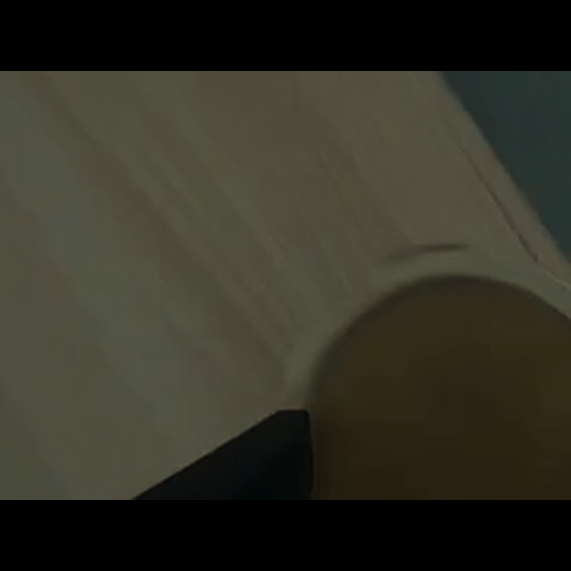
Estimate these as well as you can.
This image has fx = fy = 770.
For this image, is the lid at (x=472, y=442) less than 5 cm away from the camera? No.
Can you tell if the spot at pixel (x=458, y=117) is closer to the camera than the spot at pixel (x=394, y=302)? No.
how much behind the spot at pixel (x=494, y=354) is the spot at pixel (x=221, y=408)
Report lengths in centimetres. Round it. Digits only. 12
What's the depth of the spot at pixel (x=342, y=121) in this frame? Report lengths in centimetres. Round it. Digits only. 24
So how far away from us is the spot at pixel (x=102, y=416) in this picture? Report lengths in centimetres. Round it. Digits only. 24
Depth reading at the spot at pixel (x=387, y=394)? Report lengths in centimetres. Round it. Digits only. 12
